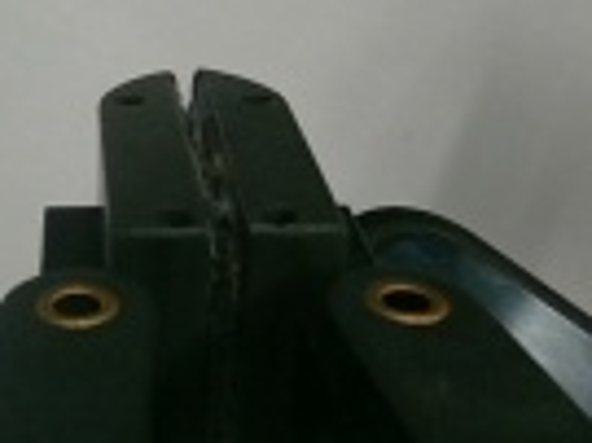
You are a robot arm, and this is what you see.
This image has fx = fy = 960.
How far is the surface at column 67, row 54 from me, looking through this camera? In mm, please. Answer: 233 mm
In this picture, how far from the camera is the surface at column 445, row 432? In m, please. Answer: 0.065 m
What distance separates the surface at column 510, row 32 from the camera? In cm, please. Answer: 32.3 cm
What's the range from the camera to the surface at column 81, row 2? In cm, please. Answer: 24.3 cm
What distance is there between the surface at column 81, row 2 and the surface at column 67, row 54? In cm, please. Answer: 1.9 cm
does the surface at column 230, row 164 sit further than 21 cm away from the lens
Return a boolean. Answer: false
